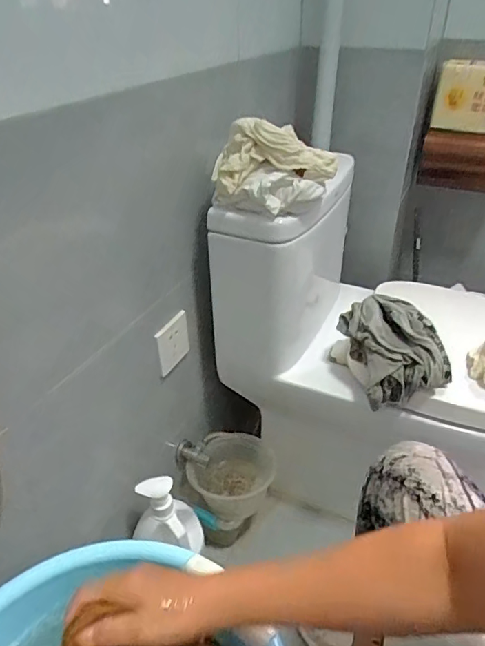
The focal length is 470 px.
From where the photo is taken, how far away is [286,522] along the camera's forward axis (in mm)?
1005

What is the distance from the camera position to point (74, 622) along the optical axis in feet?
1.287

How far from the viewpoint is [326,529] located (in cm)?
100.4

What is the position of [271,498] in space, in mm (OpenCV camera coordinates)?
(68, 409, 1098)

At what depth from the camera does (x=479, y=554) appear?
34.9 centimetres

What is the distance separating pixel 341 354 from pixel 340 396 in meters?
0.106

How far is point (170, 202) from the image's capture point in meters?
0.732

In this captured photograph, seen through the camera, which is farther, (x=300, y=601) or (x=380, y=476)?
(x=380, y=476)

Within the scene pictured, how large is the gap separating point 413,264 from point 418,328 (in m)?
0.622

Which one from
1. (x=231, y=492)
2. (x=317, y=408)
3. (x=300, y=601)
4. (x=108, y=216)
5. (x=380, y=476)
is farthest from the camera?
(x=231, y=492)

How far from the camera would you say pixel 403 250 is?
1.238 m

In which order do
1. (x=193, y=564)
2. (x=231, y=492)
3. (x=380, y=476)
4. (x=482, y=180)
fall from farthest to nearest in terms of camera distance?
1. (x=482, y=180)
2. (x=231, y=492)
3. (x=380, y=476)
4. (x=193, y=564)

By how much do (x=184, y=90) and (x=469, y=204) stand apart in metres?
0.775

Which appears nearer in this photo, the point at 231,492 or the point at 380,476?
the point at 380,476

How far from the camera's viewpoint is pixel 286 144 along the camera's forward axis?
0.657 meters

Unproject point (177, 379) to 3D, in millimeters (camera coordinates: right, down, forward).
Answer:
(-127, 111, 918)

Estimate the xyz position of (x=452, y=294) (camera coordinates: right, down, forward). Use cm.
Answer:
(44.7, -6.1, 100.5)

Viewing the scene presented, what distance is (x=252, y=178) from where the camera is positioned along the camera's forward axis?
67.1 centimetres

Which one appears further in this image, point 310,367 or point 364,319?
point 310,367

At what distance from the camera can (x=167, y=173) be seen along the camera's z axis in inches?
27.88

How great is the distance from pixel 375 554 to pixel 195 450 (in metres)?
0.619

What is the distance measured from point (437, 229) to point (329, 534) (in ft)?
2.555

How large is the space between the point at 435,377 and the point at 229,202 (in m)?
0.407
